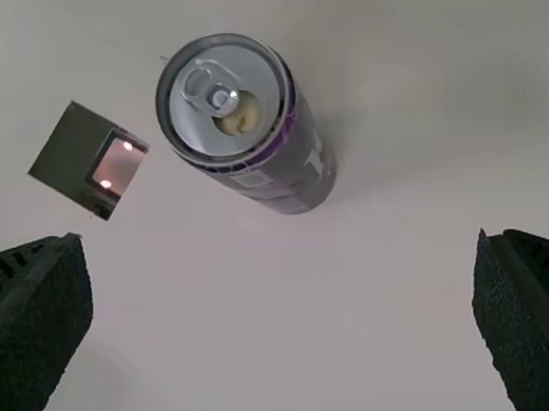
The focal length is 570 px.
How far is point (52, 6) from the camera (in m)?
0.410
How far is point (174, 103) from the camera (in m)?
0.226
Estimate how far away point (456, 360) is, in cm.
34.2
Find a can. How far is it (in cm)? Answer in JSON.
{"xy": [232, 112], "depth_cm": 22.4}
